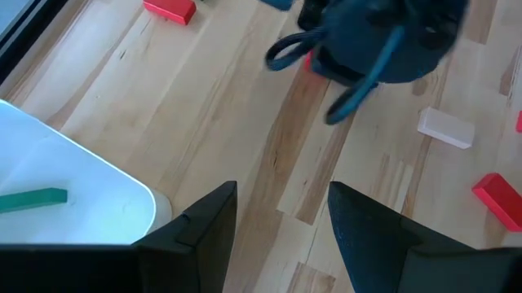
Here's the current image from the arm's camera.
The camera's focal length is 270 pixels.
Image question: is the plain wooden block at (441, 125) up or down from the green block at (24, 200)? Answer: up
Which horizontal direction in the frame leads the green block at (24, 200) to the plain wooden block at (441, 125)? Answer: right
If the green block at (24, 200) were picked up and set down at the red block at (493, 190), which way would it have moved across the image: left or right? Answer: right
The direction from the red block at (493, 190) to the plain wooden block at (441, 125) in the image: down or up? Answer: up
